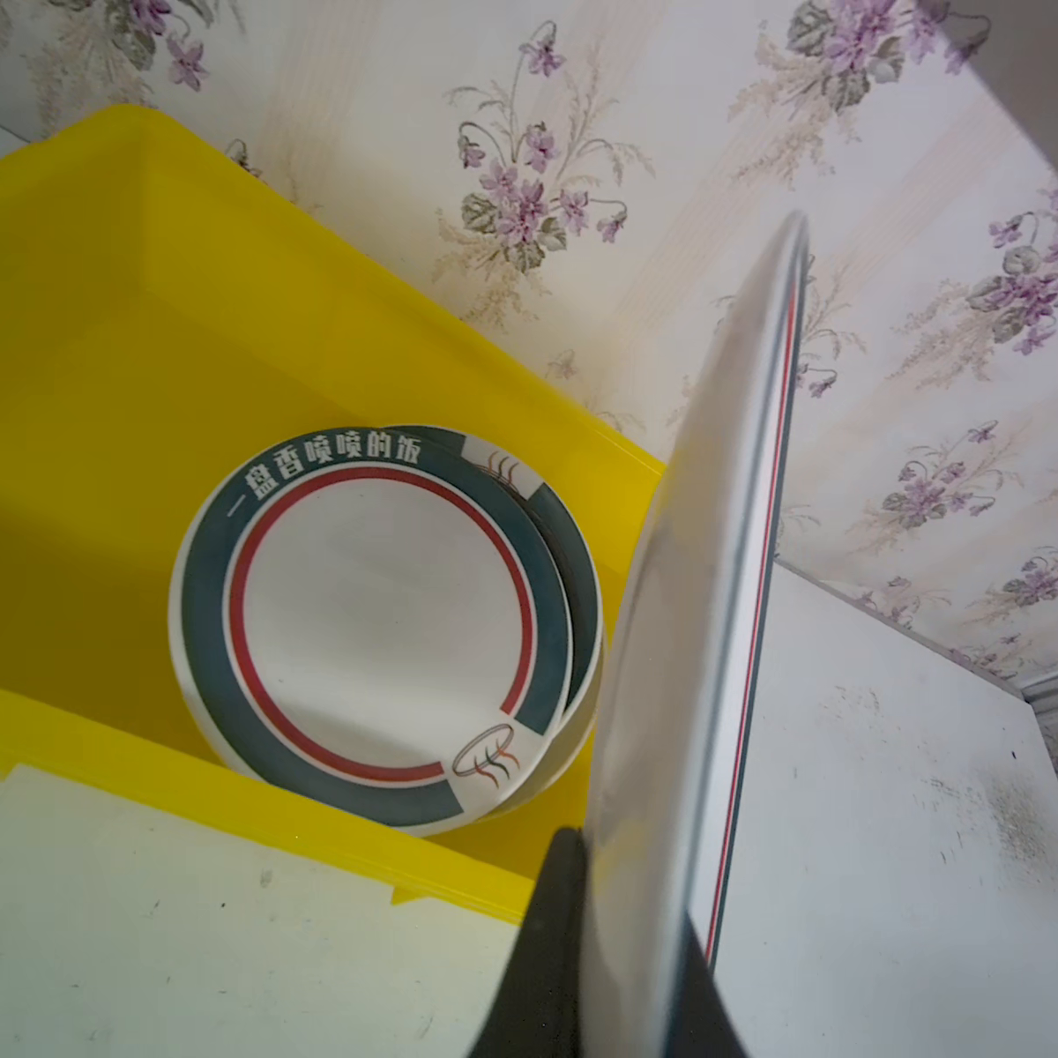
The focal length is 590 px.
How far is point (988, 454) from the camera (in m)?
0.539
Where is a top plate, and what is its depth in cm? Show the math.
Pixel: (368, 619)
Opposite edges: (181, 550), (565, 691)
Span in pixels = √((565 − 181)² + (691 − 550)²) = 409 px
Actual span ≈ 17.5 cm
Depth = focal length × actual span / span in pixels = 590 × 17.5 / 409 = 25.2 cm
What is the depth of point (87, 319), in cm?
29.6
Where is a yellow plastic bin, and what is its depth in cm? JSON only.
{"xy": [69, 321], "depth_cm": 28.5}
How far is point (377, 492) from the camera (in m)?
0.293
